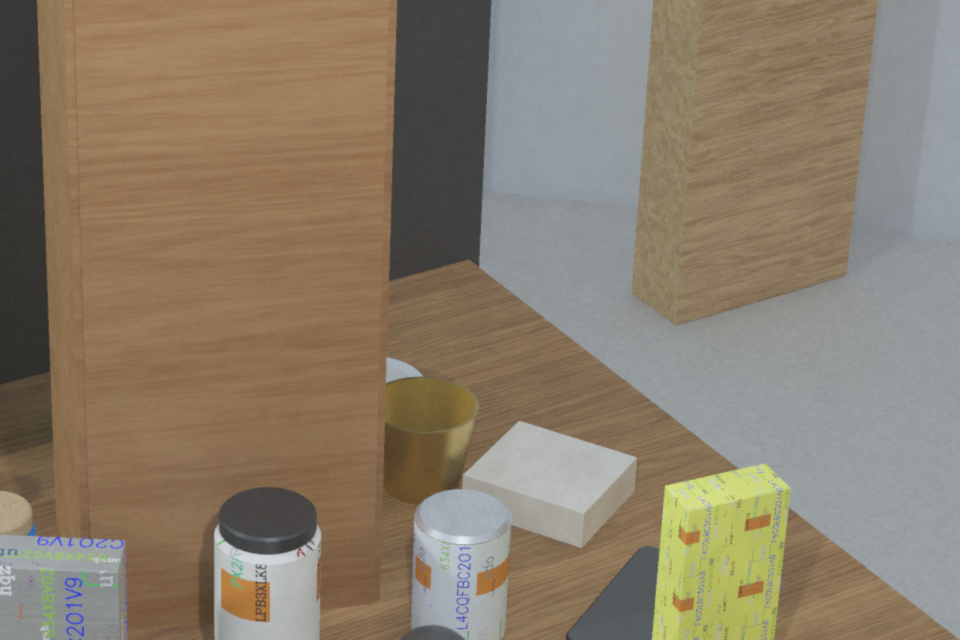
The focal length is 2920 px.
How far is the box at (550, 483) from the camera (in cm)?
241.0
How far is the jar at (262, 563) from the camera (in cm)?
214.9
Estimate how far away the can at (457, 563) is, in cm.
221.3
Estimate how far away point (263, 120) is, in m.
2.076
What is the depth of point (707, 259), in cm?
458.5
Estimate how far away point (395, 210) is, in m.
2.738
